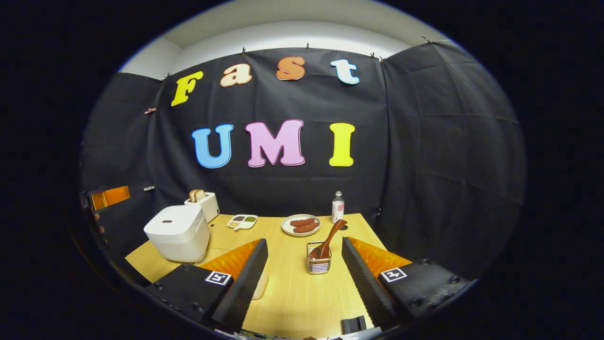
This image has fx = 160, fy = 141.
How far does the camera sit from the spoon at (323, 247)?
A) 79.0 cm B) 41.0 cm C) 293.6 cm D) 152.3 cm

B

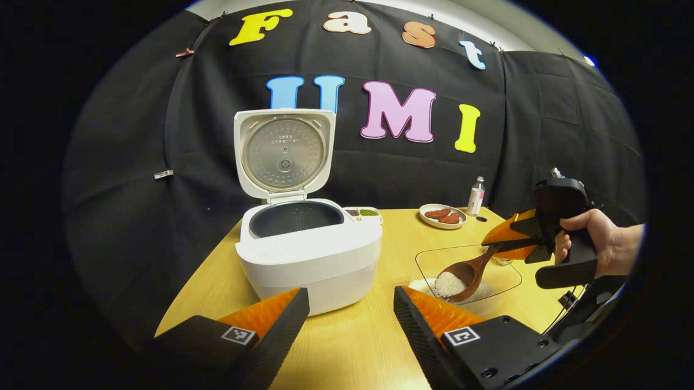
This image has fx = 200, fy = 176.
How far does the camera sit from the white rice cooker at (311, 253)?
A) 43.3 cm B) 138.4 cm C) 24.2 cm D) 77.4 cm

C

